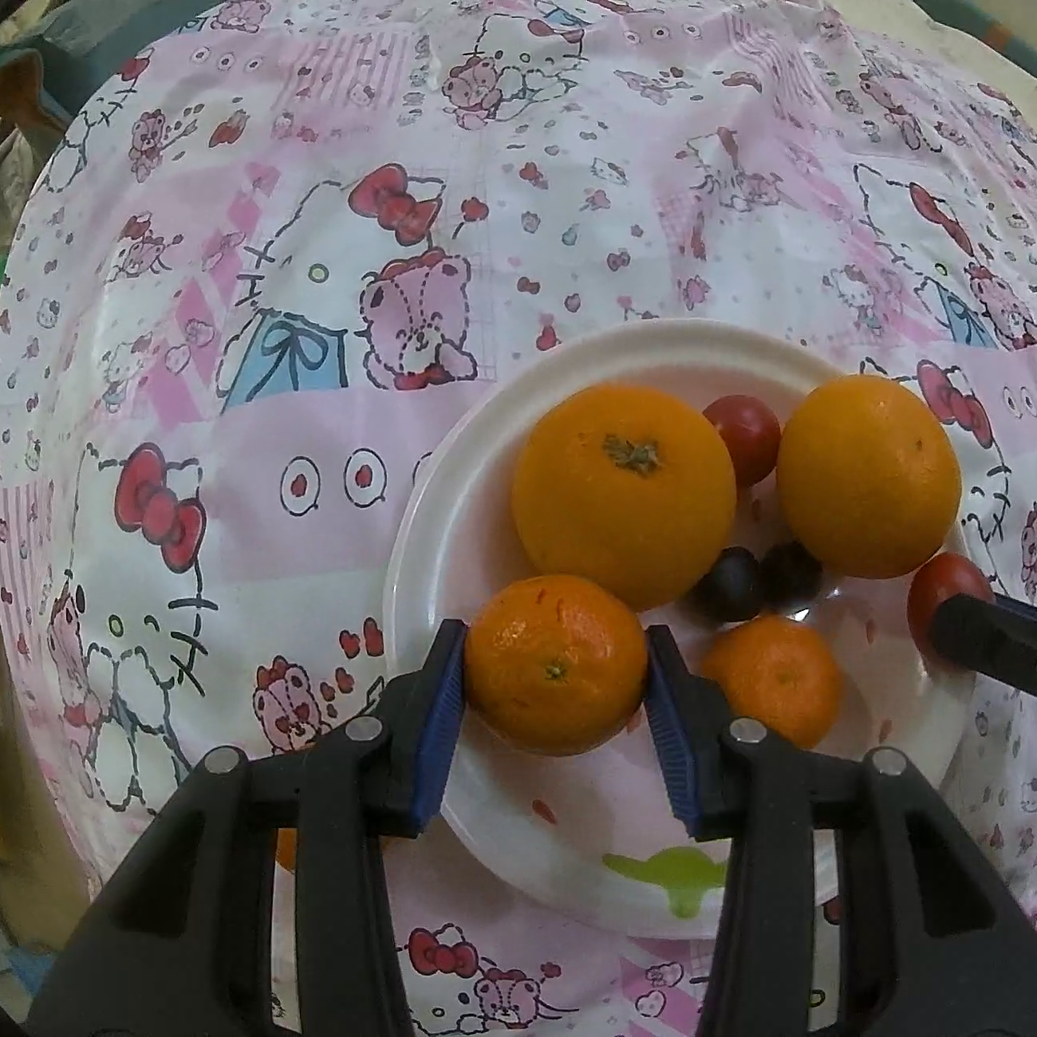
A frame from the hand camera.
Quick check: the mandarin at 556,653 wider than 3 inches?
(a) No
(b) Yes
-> (a)
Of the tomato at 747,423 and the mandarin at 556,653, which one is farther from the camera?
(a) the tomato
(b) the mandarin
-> (a)
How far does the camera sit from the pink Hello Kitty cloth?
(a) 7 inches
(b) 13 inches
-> (a)
